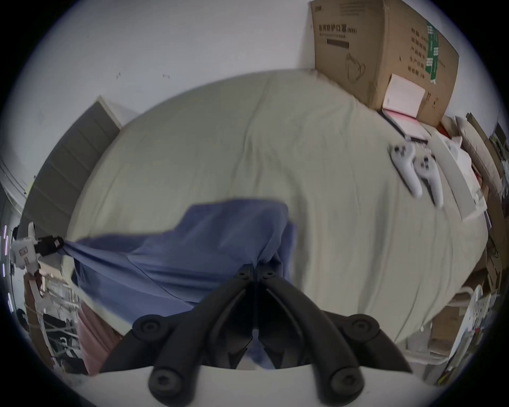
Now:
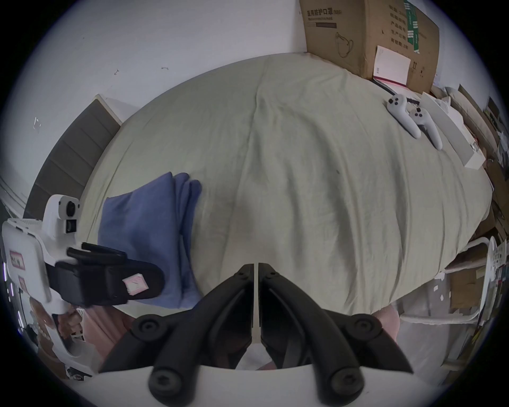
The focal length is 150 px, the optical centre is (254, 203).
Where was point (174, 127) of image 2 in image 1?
[163, 157]
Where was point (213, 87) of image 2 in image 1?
[209, 109]
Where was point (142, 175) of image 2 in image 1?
[130, 209]
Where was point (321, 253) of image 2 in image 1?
hidden
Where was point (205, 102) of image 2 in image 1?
[197, 131]
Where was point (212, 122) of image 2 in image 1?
[198, 162]
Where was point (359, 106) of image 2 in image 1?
[358, 157]
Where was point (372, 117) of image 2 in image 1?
[369, 174]
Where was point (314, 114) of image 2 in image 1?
[304, 170]
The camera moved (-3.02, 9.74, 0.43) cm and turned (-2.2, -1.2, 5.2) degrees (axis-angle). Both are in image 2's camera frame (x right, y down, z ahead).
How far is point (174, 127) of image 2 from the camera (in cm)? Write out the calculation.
In image 1: (163, 157)
Lens distortion: too large to triangulate
Depth ~ 35.4 cm
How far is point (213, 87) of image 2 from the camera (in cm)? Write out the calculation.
In image 1: (209, 109)
Lens distortion: too large to triangulate
Depth ~ 44.7 cm
